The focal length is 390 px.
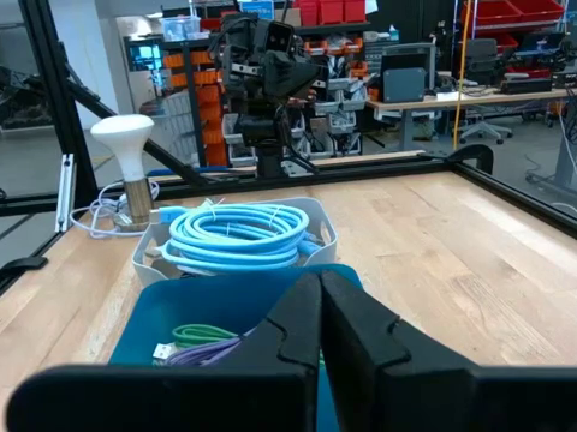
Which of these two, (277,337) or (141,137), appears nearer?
(277,337)

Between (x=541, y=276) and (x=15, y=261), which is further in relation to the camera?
(x=15, y=261)

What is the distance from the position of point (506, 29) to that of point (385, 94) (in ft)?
11.140

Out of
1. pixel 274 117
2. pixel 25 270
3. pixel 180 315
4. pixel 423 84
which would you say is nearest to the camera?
pixel 180 315

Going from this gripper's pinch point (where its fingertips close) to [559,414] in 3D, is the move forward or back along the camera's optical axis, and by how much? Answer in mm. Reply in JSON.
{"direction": "back", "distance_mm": 73}

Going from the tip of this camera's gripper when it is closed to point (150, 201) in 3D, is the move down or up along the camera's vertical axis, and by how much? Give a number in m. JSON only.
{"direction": "up", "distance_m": 0.044}

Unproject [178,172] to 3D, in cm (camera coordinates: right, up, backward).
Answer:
(-21.2, 8.4, -74.4)

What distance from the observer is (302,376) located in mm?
35

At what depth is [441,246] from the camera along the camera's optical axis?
508 millimetres

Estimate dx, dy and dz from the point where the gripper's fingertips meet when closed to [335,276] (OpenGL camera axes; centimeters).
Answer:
(0.4, 0.4, 1.1)

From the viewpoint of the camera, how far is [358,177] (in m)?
0.789

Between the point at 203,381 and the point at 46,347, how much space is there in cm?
42.3

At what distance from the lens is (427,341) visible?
0.065 m

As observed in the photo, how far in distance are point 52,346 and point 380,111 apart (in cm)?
229.4

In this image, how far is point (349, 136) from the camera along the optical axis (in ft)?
7.951

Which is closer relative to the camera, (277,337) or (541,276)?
(277,337)

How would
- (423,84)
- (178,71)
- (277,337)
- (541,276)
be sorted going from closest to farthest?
(277,337) < (541,276) < (423,84) < (178,71)

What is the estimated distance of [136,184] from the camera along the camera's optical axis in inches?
24.31

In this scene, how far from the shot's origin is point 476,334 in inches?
13.98

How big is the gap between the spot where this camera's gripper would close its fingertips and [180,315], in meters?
0.263

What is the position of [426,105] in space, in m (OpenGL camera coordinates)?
(0.816, 0.660, -2.335)

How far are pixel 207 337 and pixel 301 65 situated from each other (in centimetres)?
39.1

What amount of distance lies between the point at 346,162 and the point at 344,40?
5.715 ft

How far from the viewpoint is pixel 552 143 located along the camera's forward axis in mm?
4128

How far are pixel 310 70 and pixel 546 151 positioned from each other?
4136 millimetres

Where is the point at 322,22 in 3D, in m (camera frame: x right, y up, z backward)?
(0.205, 1.172, -2.355)

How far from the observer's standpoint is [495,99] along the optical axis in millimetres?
2372
